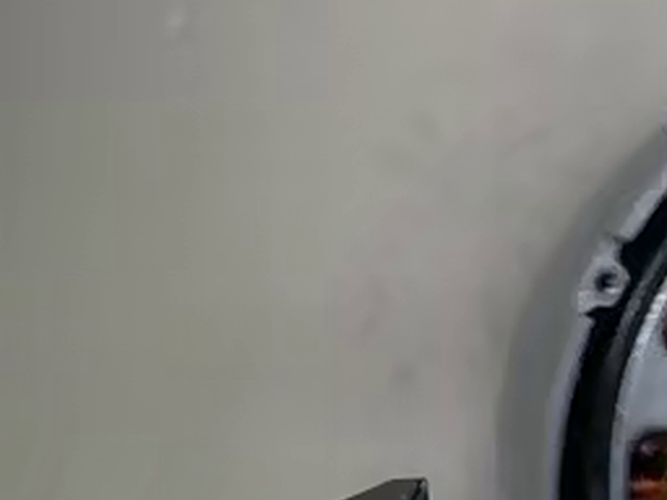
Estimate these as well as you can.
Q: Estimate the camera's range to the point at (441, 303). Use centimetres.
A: I'd say 12.6 cm.
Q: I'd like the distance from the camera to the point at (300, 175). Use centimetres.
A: 12.8 cm, roughly.
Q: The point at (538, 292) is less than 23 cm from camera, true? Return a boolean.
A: True
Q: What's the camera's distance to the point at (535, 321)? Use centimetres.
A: Looks like 12.5 cm.
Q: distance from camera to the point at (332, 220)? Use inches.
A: Maybe 5.0 in.
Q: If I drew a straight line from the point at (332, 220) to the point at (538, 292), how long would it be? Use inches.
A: About 1.0 in, straight-line.
